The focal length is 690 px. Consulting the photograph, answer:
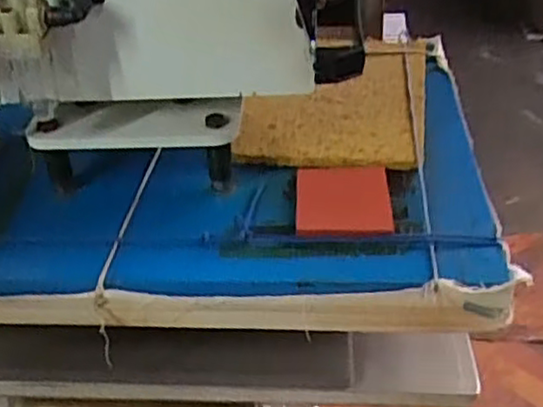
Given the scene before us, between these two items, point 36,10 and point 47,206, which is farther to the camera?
point 47,206

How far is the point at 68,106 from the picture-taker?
0.584 metres

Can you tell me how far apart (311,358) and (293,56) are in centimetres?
26.4

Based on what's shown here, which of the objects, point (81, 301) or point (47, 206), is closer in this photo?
point (81, 301)

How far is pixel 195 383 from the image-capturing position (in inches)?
24.45

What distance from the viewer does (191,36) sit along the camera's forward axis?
1.758 feet

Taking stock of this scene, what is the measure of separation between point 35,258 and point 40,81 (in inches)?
5.80

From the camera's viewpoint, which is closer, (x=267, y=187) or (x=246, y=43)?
(x=246, y=43)

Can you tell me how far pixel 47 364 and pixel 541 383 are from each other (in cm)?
147.8

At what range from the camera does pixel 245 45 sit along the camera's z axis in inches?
21.23

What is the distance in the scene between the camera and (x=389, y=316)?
535 mm

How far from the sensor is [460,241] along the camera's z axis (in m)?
0.551

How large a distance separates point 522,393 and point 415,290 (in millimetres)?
1376

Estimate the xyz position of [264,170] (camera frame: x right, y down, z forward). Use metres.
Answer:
(-0.007, -0.031, 0.641)

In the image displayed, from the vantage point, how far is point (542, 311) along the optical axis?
2065 mm

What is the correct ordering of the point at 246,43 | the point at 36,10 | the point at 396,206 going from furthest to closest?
the point at 396,206
the point at 246,43
the point at 36,10

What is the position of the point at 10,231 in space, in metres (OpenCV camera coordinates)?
(-0.232, 0.025, 0.594)

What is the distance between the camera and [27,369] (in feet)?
2.069

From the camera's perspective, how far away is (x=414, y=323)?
0.539 metres

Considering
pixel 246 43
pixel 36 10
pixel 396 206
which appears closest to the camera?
pixel 36 10

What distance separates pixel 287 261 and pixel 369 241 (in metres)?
0.066

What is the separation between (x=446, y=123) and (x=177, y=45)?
29.3 centimetres

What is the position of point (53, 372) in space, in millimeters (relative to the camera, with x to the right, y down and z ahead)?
(-207, 161, 633)
